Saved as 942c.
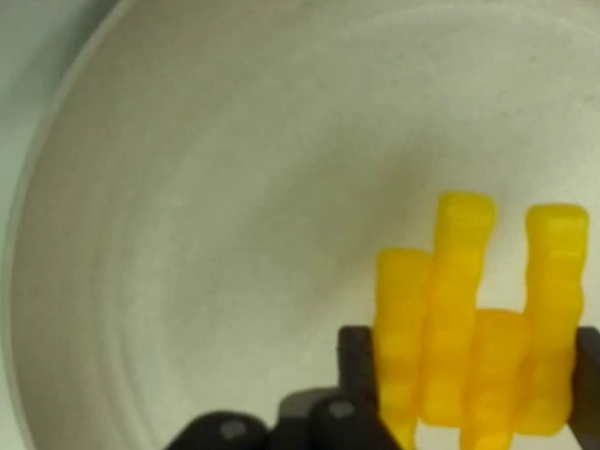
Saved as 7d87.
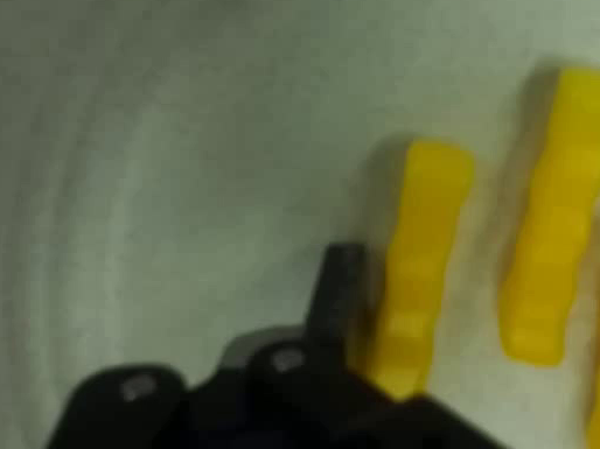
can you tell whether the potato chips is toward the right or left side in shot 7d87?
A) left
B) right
B
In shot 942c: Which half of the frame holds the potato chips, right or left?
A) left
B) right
B
